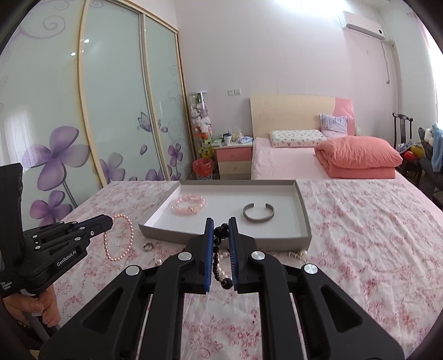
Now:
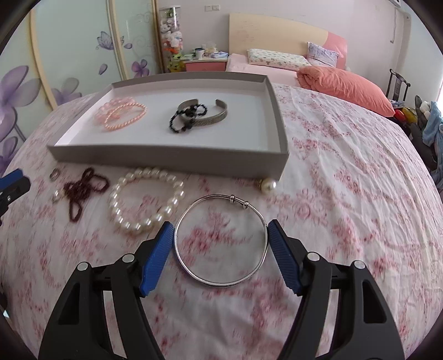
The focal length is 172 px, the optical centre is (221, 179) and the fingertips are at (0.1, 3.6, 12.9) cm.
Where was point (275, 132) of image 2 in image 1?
[304, 224]
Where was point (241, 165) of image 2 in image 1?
[288, 245]
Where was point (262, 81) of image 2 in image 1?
[292, 184]
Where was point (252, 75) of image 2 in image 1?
[285, 181]
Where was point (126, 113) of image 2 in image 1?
[201, 210]
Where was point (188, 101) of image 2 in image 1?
[248, 205]
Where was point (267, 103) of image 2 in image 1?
[297, 201]
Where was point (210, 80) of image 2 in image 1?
[257, 186]
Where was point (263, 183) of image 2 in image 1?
[300, 253]
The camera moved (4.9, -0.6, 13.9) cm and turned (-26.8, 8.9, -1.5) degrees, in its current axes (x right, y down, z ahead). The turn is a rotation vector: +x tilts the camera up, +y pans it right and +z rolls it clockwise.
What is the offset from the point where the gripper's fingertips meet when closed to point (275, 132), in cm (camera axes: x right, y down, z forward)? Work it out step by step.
Same point in image 1: (304, 224)
Lens distortion: too large to triangulate
Estimated depth: about 16.6 cm
Right of the camera: about 5.7 cm
Down from the camera: about -4.9 cm
From the fingertips = (right, down, depth) - fingertips = (5.7, -4.9, 16.6) - (0.1, 3.6, 12.9) = (5.6, -8.5, 3.7) cm
Would closing now pinch that exact spot? no
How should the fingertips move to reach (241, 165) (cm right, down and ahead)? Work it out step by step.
Same point in image 1: (288, 245)
Lens distortion: too large to triangulate
Estimated depth: about 13.6 cm
Right of the camera = (x - centre x) * depth / focal length = (241 - 221) * 13.6 / 172 = 1.6 cm
Down from the camera = (y - centre y) * depth / focal length = (165 - 179) * 13.6 / 172 = -1.1 cm
From the fingertips = (right, down, depth) - fingertips = (1.6, -1.1, 13.6) - (0.1, 3.6, 12.9) = (1.5, -4.7, 0.7) cm
Would closing now pinch that exact spot? no
